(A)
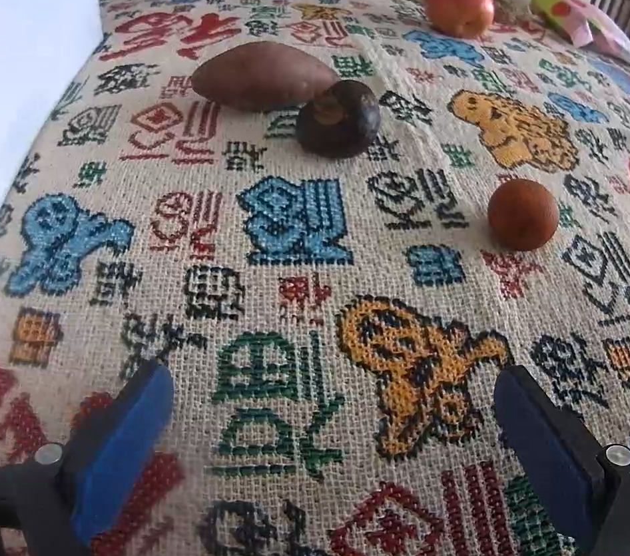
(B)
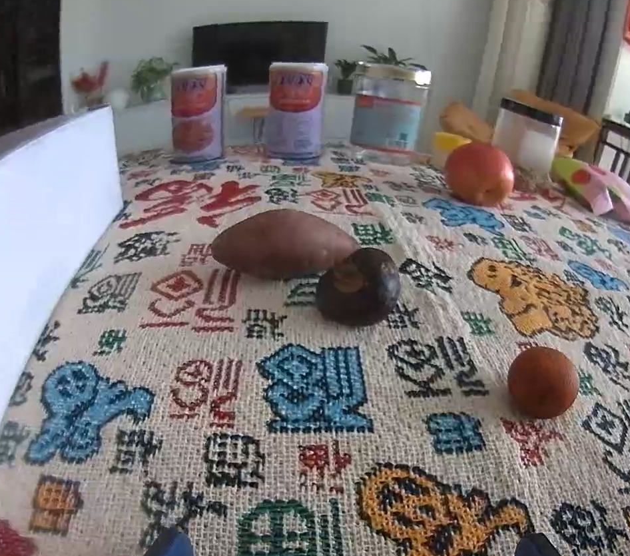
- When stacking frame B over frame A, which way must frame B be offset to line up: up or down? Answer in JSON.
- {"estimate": "up"}
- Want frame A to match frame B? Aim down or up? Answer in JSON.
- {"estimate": "up"}
